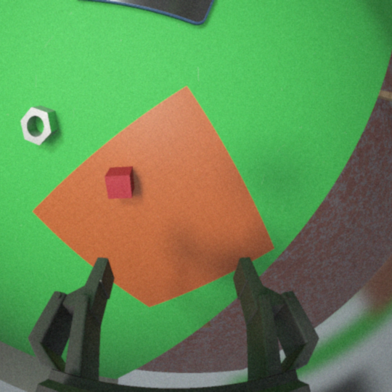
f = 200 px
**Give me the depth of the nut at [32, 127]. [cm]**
17.0 cm

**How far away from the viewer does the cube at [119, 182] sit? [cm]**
20.4 cm

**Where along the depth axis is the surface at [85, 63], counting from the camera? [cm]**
16.0 cm

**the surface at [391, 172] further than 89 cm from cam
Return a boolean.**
true

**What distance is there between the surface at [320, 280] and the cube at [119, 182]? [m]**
2.771 m

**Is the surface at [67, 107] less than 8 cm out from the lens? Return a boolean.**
false

